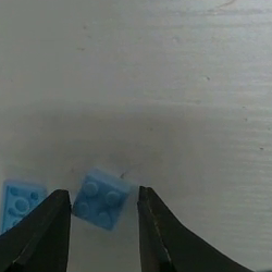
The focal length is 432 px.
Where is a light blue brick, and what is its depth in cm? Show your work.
Location: (102, 203)
Endpoints: (90, 222), (111, 175)
Size in pixels = √((111 - 90)² + (222 - 175)²) = 51 px
Real size ≈ 1.9 cm
Depth = focal length × real size / size in pixels = 432 × 1.9 / 51 = 16.1 cm
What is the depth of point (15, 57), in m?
0.15
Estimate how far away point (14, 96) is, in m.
0.16
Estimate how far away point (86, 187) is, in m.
0.15
